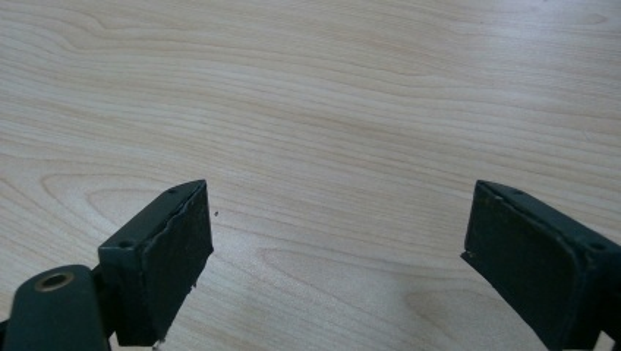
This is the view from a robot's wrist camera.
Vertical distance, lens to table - 123 mm
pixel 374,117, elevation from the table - 0 mm
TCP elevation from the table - 25 mm
